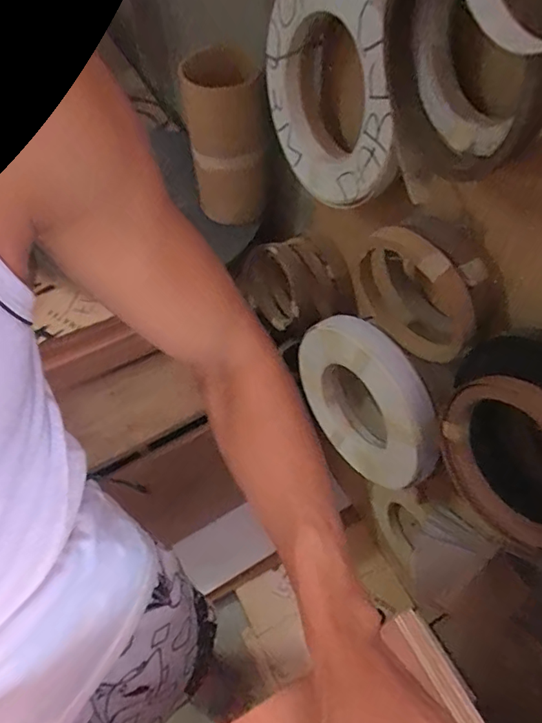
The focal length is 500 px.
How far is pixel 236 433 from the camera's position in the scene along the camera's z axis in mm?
404

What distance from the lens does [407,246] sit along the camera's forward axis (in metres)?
0.55

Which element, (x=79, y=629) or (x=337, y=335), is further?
(x=337, y=335)

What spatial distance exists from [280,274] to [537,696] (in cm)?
81.3

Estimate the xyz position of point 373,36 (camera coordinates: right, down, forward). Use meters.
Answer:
(0.103, -0.326, 0.515)

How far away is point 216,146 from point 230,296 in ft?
2.28

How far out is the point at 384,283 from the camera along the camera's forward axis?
68.4cm

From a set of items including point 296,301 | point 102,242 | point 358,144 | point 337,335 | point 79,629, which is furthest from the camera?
point 296,301

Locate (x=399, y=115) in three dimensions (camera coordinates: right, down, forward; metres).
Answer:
(0.134, -0.255, 0.529)

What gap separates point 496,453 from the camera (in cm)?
66.7

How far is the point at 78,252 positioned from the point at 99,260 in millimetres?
12

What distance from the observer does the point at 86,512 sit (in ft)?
1.41

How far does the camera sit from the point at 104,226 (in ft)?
0.88

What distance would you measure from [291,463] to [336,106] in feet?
1.68

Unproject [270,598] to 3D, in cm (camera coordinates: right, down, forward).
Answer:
(-0.1, 57.7, 120.9)

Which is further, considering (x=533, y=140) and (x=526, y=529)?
(x=526, y=529)

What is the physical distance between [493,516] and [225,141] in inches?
30.64

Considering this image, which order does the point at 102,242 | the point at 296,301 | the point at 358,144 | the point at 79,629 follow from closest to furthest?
the point at 102,242 < the point at 79,629 < the point at 358,144 < the point at 296,301

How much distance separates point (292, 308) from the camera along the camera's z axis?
87.9cm

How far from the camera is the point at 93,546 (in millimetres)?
424

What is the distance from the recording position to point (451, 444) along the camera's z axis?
0.57 m

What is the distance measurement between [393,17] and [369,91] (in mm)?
98
